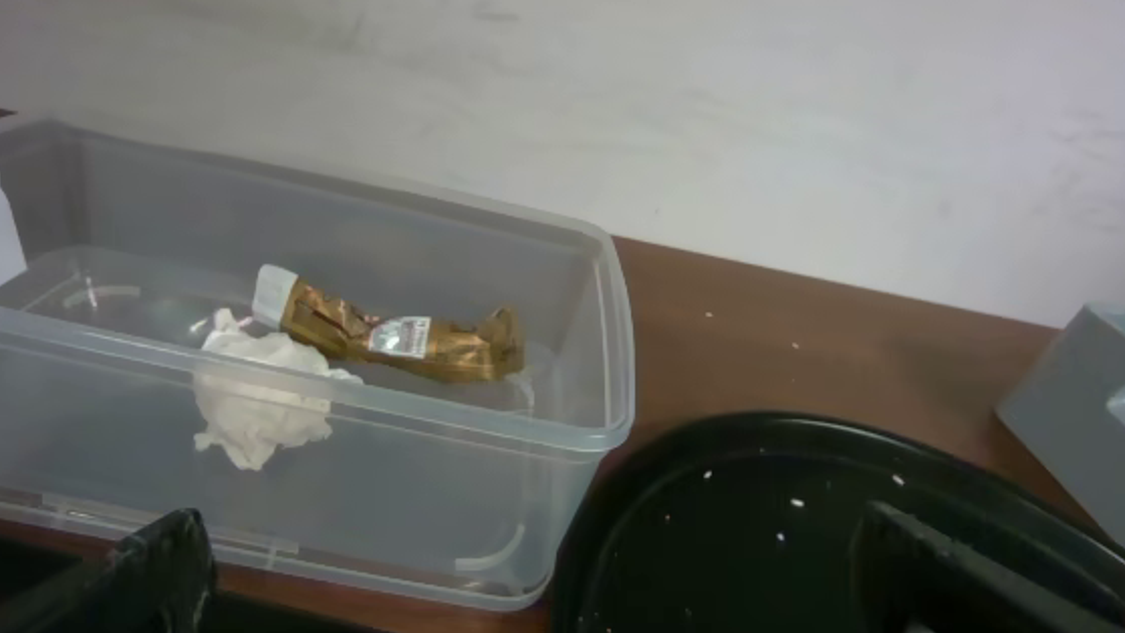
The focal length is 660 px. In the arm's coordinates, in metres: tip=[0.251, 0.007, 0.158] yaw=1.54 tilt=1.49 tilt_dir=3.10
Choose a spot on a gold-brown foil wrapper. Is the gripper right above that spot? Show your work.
Gold-brown foil wrapper: pixel (468, 351)
Spot straight below the gripper: below the image
Offset right in the image ≈ -0.009 m
Offset up in the image ≈ 0.233 m
Image right, in the arm's axes = (cos(yaw), sin(yaw)) = (cos(1.54), sin(1.54)) = (0.031, 1.000)
Image up, in the arm's axes = (-sin(yaw), cos(yaw)) = (-1.000, 0.031)
Move = offset right * image right + offset up * image up = -0.009 * (0.031, 1.000) + 0.233 * (-1.000, 0.031) = (-0.233, -0.002) m
New position = tip + move = (0.251, 0.007) + (-0.233, -0.002) = (0.018, 0.005) m
Length of the move = sqrt((-0.233)^2 + (-0.002)^2) = 0.233 m
Lined up (within 0.02 m)? 0.233 >= 0.02, so no
